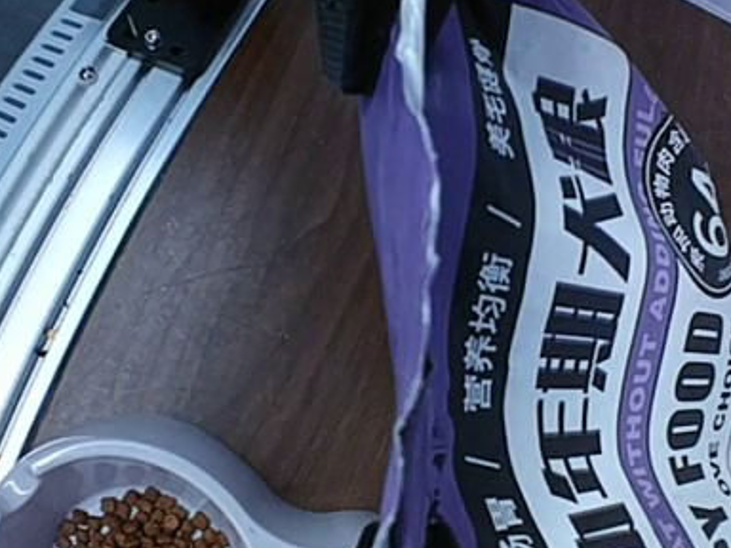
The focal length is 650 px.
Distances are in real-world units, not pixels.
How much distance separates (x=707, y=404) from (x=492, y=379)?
9.1 centimetres

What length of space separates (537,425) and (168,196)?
0.266 metres

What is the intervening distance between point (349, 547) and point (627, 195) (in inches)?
7.28

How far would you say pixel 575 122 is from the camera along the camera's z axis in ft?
0.531

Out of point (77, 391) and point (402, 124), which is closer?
point (402, 124)

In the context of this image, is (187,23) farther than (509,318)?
Yes

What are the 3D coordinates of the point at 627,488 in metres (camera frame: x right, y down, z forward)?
(0.065, 0.056, 0.149)

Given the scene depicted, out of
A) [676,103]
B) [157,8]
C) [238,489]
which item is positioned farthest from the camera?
[676,103]

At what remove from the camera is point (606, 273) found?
151mm

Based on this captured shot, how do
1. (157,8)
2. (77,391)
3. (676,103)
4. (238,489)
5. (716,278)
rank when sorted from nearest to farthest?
(716,278) → (238,489) → (77,391) → (157,8) → (676,103)

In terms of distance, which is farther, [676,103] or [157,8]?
[676,103]

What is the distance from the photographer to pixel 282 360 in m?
0.329

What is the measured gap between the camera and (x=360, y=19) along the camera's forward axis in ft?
0.324

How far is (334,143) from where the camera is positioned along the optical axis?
37.0 centimetres

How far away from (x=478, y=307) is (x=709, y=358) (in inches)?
3.74

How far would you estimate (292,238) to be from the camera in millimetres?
349

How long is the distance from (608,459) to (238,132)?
28.4 cm

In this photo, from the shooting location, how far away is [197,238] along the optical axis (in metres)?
0.342

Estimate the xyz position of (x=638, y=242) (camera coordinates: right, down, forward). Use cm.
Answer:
(7.1, -0.7, 15.9)

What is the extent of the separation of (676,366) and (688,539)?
0.050 metres

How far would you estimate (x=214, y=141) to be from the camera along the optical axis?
0.361 metres

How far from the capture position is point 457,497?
0.118m

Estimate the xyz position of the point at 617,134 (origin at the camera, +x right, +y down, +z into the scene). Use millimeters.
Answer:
(70, -38, 168)
